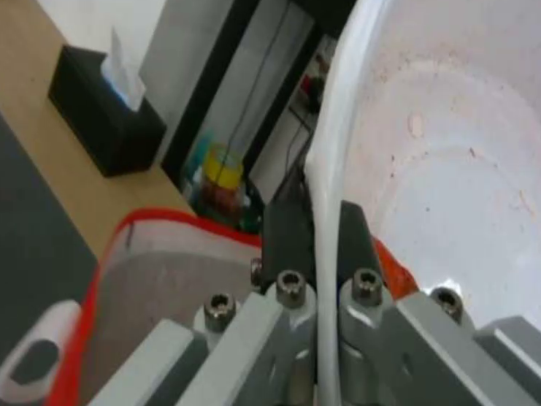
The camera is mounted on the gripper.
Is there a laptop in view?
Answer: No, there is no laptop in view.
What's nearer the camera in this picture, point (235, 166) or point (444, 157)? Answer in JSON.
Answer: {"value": "point (444, 157)"}
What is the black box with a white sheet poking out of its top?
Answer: A tissue box
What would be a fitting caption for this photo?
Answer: A robotic gripper pinches the rim of a stained white container beside a red-edged object.
